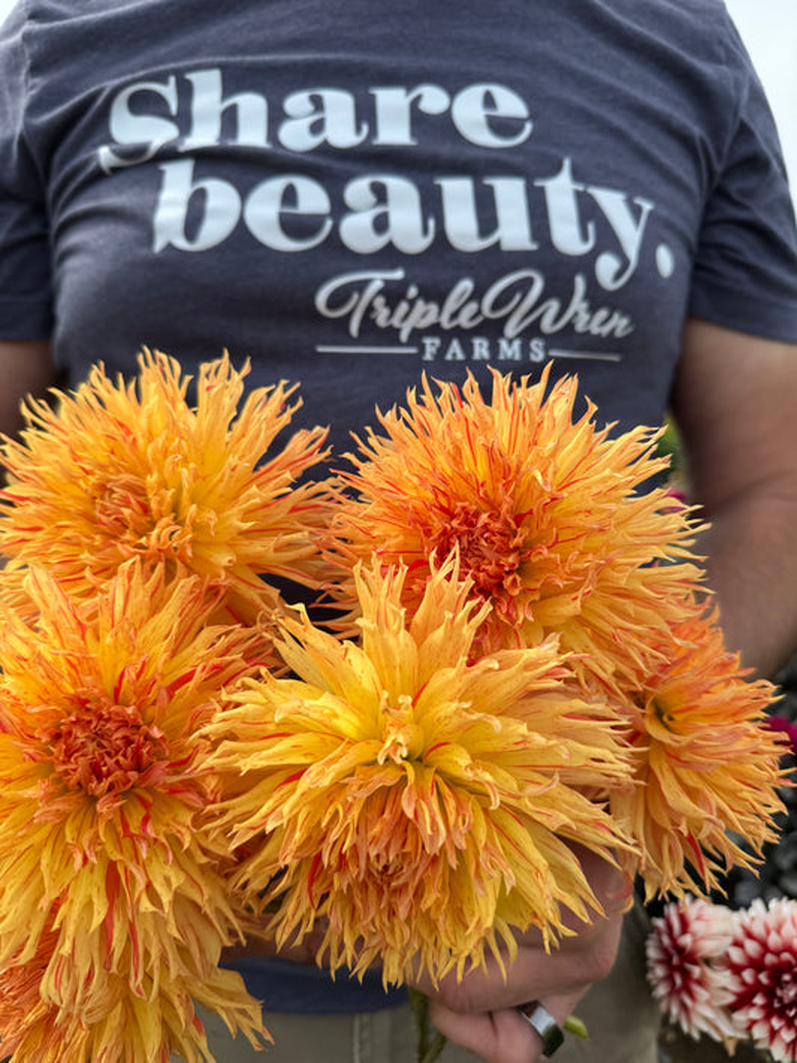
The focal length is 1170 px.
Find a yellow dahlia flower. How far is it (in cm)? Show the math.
Pixel: (414, 784)
Opposite edges: (229, 709), (609, 855)
Size in the image = sqrt((609 - 229)**2 + (855 - 709)**2) = 407 px
Actual size ~ 20.5 cm
Depth = focal length * actual size / size in the image = 1170 * 20.5 / 407 = 58.9 cm
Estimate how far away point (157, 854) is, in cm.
60.4
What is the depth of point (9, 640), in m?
0.614
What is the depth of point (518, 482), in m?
0.617
